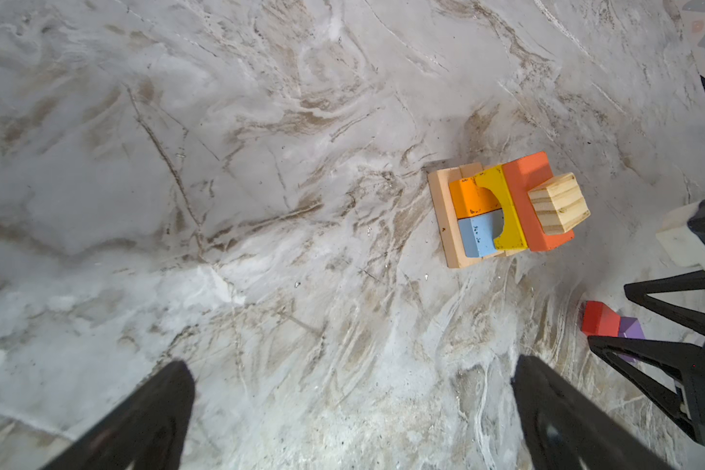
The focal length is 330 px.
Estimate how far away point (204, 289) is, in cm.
19.9
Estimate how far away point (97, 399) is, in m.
0.171
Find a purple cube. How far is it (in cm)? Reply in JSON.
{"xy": [630, 323], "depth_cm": 32.9}
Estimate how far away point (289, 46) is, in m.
0.251
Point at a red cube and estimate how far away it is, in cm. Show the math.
Location: (601, 321)
Opposite edges: (583, 317), (619, 322)
Size in pixels = √((619 - 583)² + (322 - 317)²) = 36 px
Actual size ≈ 3.6 cm
Distance from the camera = focal length × actual size / size in pixels = 330 × 3.6 / 36 = 33.0 cm
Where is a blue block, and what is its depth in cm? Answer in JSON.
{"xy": [482, 228], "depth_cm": 25.2}
